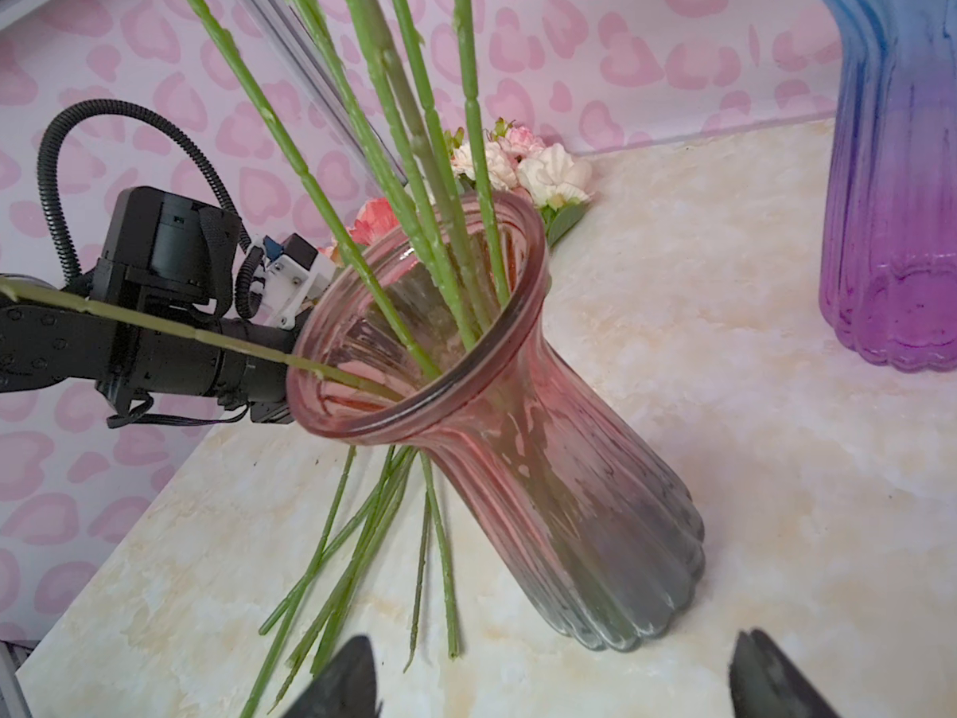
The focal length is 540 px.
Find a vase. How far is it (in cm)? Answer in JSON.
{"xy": [585, 513], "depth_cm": 22.1}
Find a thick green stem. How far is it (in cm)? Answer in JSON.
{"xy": [484, 194], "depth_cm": 17.8}
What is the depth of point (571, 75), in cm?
60.6
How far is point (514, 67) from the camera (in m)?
0.636
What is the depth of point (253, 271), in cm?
43.0
